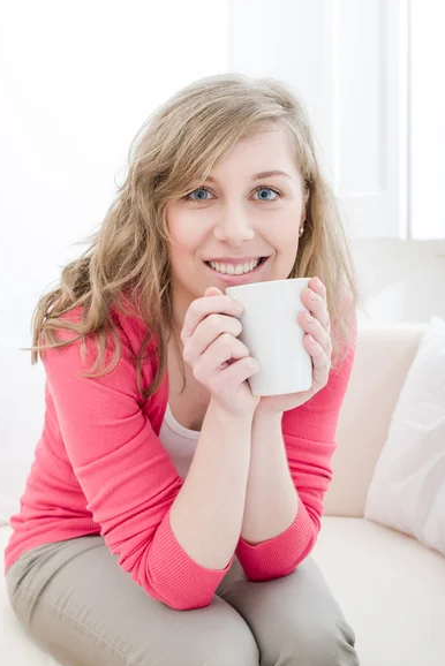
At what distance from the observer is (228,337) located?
852 mm

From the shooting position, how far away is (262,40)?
2.41 m

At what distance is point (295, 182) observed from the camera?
3.52ft

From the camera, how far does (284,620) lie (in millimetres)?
985

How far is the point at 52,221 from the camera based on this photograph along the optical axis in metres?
1.94

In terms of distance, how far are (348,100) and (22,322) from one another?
1.03 meters

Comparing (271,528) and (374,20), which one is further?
(374,20)

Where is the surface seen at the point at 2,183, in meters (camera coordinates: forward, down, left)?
(1.85, -0.33, 0.49)

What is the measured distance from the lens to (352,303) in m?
1.27

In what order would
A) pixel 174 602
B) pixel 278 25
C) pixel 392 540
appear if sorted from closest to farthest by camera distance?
pixel 174 602 < pixel 392 540 < pixel 278 25

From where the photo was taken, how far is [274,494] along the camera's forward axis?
1.05m

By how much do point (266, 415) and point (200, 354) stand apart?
7.4 inches

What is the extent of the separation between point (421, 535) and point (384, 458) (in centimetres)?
16

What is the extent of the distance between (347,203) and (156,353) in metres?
1.19

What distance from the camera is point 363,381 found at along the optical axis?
63.7 inches

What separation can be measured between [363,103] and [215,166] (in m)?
1.27

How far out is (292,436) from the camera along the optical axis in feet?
3.89

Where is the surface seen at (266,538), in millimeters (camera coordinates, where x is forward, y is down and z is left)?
(1066, 267, -58)

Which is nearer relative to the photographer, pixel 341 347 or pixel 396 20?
pixel 341 347

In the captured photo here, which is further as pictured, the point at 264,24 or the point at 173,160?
the point at 264,24

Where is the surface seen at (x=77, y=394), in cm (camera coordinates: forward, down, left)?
(101, 8, 18)

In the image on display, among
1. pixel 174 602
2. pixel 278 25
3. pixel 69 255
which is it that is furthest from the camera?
pixel 278 25

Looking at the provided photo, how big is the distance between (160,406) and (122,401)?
9 centimetres
